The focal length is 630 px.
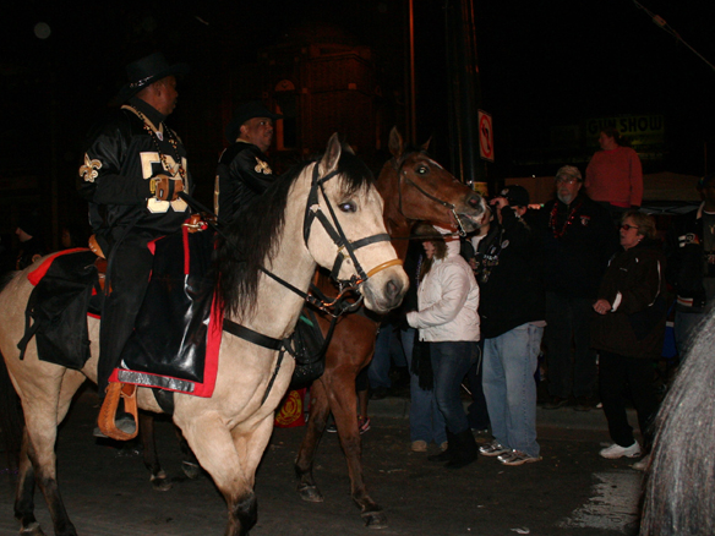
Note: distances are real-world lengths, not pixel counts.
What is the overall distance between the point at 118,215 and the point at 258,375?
54.8 inches

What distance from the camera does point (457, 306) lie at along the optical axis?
18.8 feet

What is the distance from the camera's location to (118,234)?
3757 millimetres

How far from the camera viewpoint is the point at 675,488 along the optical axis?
55.7 inches

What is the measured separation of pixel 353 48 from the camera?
84.6 ft

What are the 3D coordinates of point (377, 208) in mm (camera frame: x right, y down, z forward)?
(101, -304, 3240)

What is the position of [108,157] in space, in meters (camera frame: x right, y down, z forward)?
(-1.52, -0.67, 3.74)

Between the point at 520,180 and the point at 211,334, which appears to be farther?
the point at 520,180

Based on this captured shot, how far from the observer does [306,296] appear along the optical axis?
345cm

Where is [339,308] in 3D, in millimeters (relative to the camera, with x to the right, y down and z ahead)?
(-103, 230, 3585)

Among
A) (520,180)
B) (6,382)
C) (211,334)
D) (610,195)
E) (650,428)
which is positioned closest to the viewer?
(650,428)

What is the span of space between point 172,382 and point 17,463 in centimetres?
250

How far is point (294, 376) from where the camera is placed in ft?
13.3

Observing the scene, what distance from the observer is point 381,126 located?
27.7 metres

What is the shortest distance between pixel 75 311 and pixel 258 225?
1.38m

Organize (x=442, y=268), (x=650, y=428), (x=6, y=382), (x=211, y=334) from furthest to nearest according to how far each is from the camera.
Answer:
1. (x=442, y=268)
2. (x=6, y=382)
3. (x=211, y=334)
4. (x=650, y=428)

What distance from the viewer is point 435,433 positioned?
6.56 metres

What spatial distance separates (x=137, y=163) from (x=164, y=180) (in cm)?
27

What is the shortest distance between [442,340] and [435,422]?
1149 millimetres

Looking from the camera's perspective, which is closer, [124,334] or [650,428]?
[650,428]

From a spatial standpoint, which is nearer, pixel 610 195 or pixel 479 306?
pixel 479 306

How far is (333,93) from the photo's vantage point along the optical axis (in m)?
25.7

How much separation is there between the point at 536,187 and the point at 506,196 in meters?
10.5
